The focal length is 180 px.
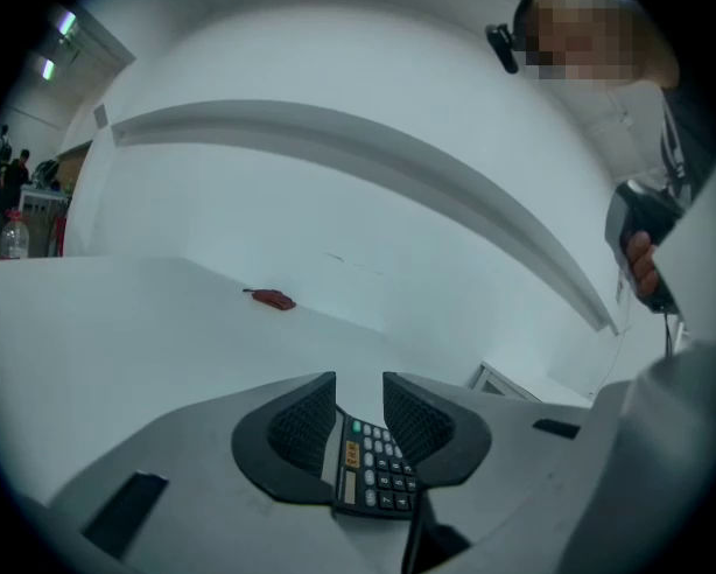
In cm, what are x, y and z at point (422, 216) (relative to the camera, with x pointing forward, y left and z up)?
(62.4, -24.6, 27.0)

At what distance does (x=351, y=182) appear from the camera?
0.60 m

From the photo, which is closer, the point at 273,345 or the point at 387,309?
the point at 273,345

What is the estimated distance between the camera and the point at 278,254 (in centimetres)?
62.9

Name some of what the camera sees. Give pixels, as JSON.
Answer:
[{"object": "calculator", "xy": [372, 471]}]

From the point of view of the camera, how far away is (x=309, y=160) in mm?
576

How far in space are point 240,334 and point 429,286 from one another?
641 mm

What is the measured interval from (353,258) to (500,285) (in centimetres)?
67.6

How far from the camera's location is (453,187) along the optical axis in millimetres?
605

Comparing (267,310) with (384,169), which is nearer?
(267,310)

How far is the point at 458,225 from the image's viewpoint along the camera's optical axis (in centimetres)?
63.4

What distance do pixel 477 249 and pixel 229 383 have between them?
0.88m

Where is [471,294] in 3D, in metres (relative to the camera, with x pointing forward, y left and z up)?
(0.677, -0.486, -0.031)

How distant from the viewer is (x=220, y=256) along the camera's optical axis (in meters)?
0.62

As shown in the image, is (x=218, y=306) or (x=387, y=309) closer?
(x=218, y=306)

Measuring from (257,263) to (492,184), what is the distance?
3.041 ft

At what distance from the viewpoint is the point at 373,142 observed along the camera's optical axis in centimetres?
54.1

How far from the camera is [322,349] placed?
1.366 feet
